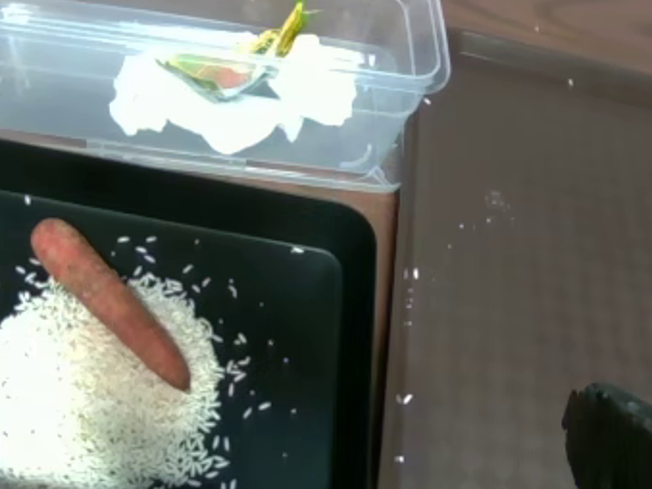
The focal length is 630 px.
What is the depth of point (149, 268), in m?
0.369
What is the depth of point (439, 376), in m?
0.359
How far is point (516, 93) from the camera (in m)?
0.506
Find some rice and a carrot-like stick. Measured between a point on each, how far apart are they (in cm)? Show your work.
Rice: at (89, 414), depth ≈ 31.7 cm
Carrot-like stick: at (72, 262), depth ≈ 33.4 cm
Gap in the image plane ≈ 7.7 cm
Depth gap = 33.4 - 31.7 = 1.7 cm
Distance = sqrt(gap in the image plane^2 + depth gap^2) = sqrt(7.7^2 + 1.7^2) = 7.9 cm
